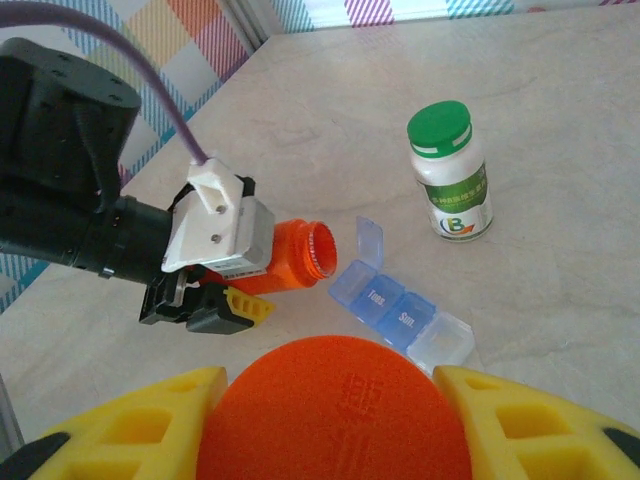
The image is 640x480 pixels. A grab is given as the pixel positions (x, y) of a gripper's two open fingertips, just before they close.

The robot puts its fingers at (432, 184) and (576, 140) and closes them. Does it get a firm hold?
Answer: No

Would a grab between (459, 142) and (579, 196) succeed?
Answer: No

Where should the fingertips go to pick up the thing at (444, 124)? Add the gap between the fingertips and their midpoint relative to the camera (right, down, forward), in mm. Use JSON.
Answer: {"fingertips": [[398, 170], [496, 141]], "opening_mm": 68, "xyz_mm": [92, -60, 276]}

